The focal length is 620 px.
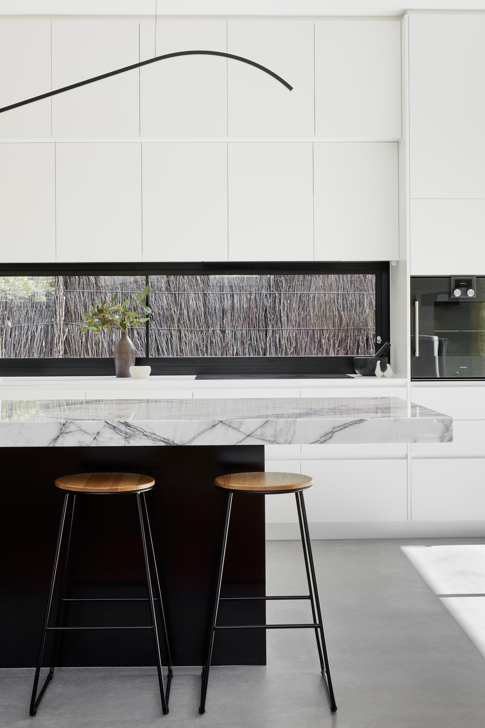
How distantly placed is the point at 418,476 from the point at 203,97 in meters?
2.89

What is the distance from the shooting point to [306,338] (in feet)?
15.4

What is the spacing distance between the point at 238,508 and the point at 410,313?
2.26m

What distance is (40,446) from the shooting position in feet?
6.52

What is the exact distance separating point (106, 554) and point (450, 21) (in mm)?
3882

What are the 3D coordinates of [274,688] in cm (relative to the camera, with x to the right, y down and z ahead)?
(12, 119, 228)

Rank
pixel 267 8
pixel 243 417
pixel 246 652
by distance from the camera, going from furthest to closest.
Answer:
pixel 267 8
pixel 246 652
pixel 243 417

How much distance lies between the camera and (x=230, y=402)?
249 cm

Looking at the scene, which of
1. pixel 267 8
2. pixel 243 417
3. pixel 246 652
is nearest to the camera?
pixel 243 417

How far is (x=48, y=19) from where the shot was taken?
161 inches

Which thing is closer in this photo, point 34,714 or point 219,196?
point 34,714

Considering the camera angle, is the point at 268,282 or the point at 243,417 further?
the point at 268,282

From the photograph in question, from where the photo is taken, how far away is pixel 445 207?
4082 millimetres

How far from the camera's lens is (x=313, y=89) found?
414 cm

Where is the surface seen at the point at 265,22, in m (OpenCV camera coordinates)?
(0.15, -2.27, 4.11)

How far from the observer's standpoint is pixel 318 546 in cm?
393

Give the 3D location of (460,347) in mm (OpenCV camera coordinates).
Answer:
(1451, -109, 4117)

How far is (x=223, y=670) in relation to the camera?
239 cm

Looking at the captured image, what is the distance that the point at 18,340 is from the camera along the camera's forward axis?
463 centimetres

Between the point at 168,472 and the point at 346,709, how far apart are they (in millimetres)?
1038

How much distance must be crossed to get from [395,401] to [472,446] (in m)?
1.87

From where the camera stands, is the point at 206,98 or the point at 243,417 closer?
the point at 243,417

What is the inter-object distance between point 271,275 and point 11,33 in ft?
7.80
